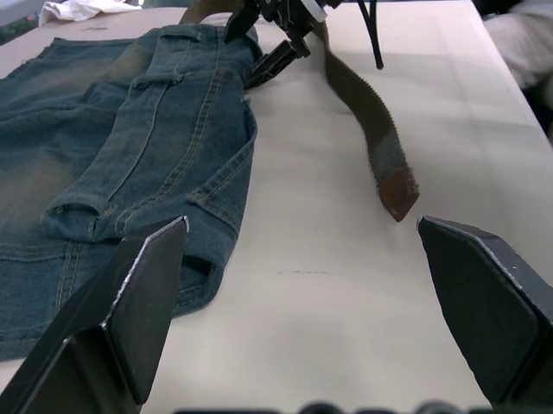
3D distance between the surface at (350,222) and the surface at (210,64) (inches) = 10.8
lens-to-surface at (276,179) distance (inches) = 11.0
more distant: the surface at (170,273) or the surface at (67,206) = surface at (67,206)
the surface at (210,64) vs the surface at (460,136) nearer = surface at (460,136)
